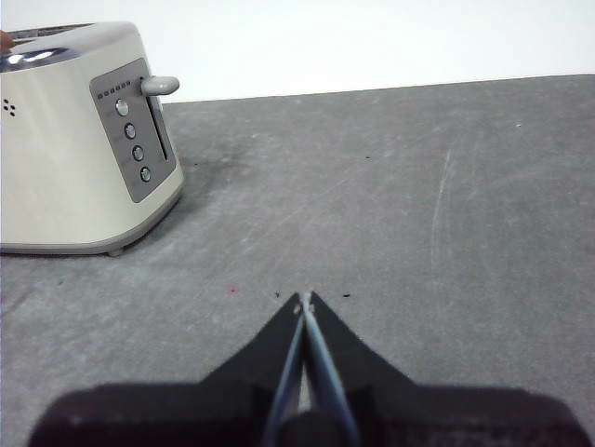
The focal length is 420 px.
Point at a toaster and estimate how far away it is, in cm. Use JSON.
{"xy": [79, 140], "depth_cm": 32.6}
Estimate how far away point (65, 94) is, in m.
0.309
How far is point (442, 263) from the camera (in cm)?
32.9
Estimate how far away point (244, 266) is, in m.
0.354
